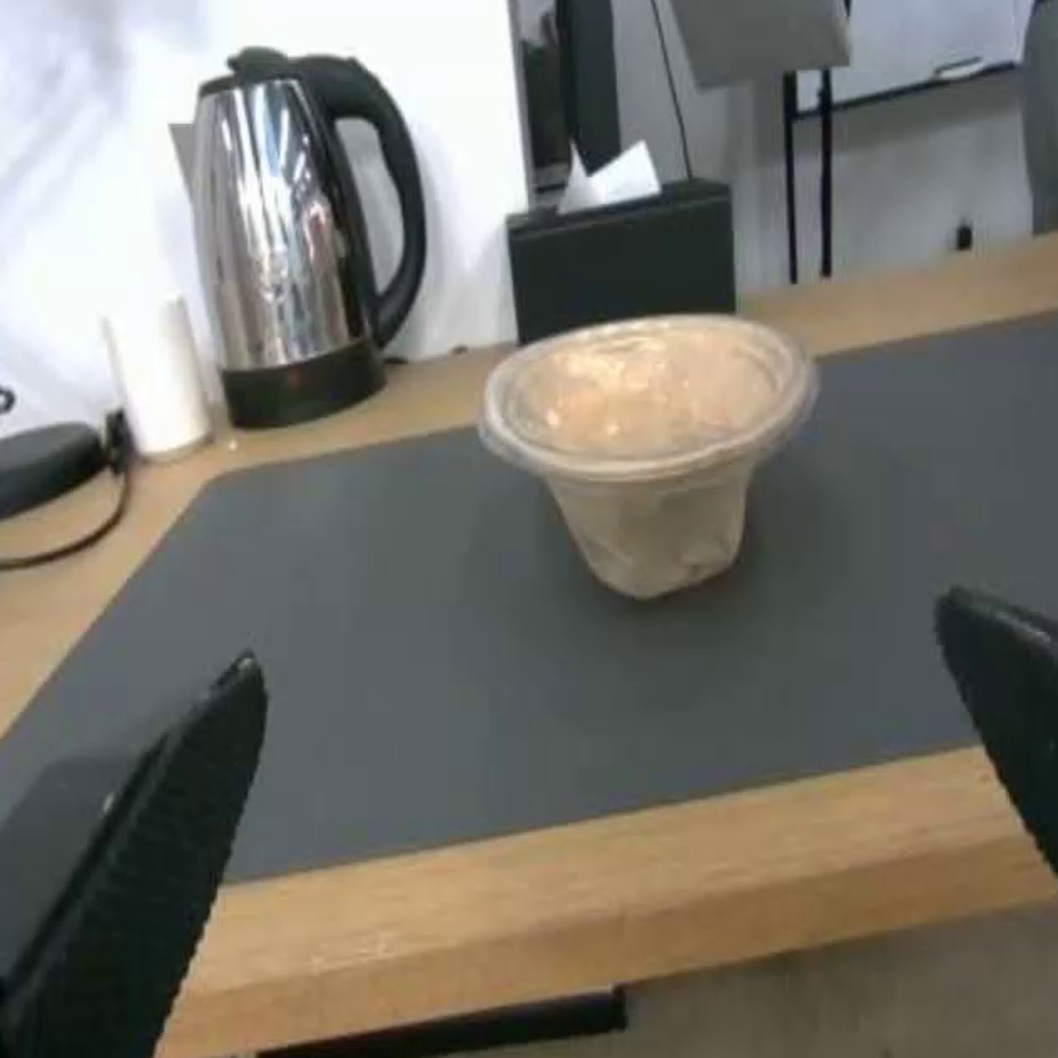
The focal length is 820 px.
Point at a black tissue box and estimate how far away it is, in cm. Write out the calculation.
Position in the image: (654, 253)
Edge pixels: (512, 276), (732, 242)
Size in pixels = sqrt((732 - 512)^2 + (276 - 242)^2) = 223 px
Real size: about 19.7 cm
Distance from the camera = focal length * real size / size in pixels = 820 * 19.7 / 223 = 72.4 cm
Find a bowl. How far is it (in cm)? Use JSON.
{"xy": [647, 420], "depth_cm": 44.5}
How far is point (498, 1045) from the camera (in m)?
1.262
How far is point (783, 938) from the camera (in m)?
0.228
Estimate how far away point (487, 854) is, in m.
0.254
